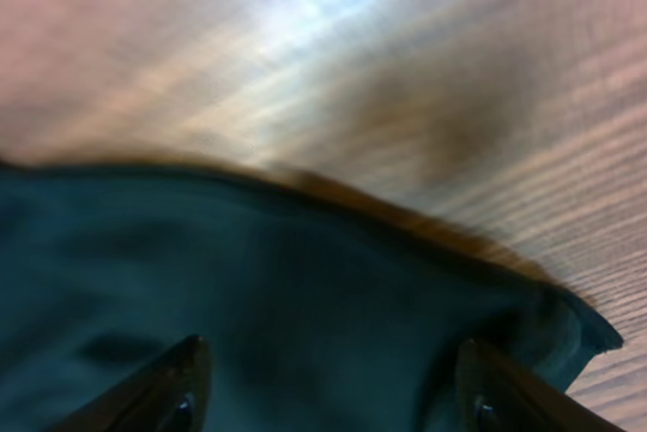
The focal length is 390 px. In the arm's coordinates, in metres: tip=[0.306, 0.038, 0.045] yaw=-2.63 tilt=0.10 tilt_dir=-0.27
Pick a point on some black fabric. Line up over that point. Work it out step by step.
Black fabric: pixel (119, 258)
Spot straight below the gripper: (344, 257)
Offset right in the image ≈ -0.090 m
Offset up in the image ≈ -0.006 m
Image right, in the arm's axes = (cos(yaw), sin(yaw)) = (cos(-2.63), sin(-2.63)) = (-0.872, -0.490)
Image up, in the arm's axes = (-sin(yaw), cos(yaw)) = (0.490, -0.872)
Move = offset right · image right + offset up · image up = -0.090 · (-0.872, -0.490) + (-0.006) · (0.490, -0.872) = (0.076, 0.049) m
Target = tip + move = (0.306, 0.038) + (0.076, 0.049) = (0.382, 0.087) m
Distance to move = √(0.076² + 0.049²) = 0.090 m
Lined up to begin with (within 0.02 m)? 0.090 ≥ 0.02, so no
